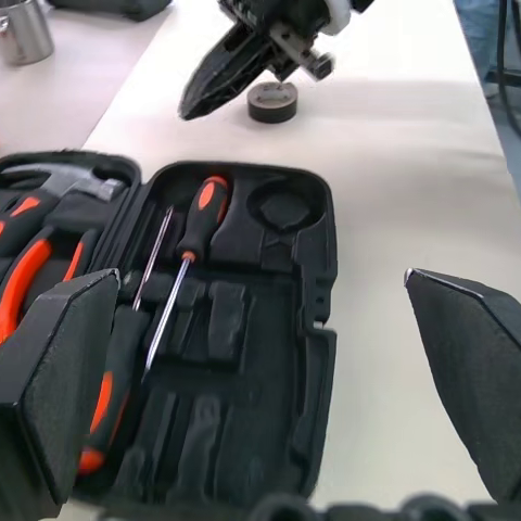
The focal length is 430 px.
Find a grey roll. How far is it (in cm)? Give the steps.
Position in the image: (272, 101)
Edges: (248, 102), (296, 102)
Apparent span = 296 - 248 = 48 px
True span ≈ 4.6 cm
Depth = focal length · true span / apparent span = 430 · 4.6 / 48 = 41.2 cm
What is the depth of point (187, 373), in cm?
23.6
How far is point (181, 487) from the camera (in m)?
0.192
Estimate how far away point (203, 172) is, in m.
0.331
